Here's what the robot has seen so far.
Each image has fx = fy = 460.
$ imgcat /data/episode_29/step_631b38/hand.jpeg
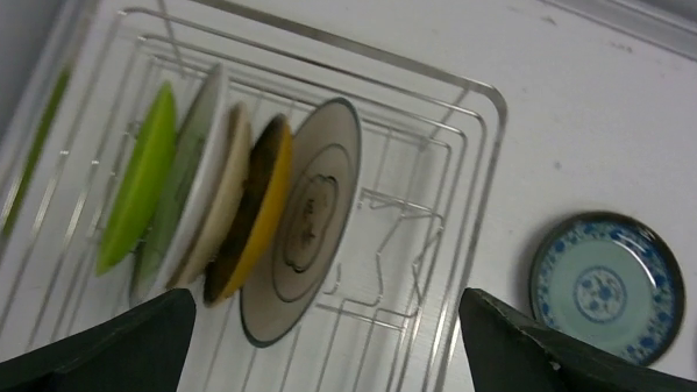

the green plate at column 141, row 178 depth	272 mm.
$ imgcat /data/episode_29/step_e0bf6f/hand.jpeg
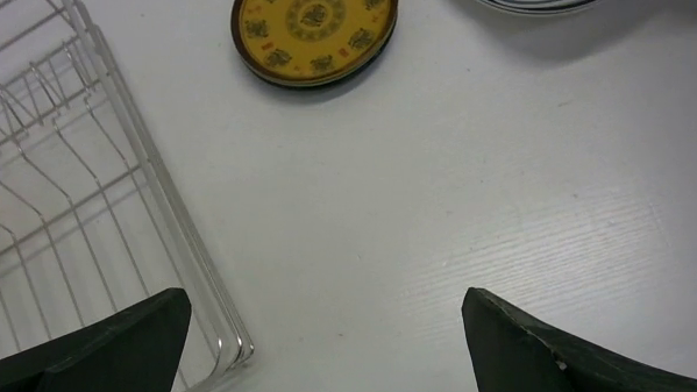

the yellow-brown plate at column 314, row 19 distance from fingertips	332 mm.
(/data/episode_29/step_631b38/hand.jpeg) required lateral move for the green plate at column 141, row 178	Left.
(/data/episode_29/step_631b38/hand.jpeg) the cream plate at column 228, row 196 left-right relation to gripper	Left.
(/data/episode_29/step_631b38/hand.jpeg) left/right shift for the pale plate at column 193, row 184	71 mm left.
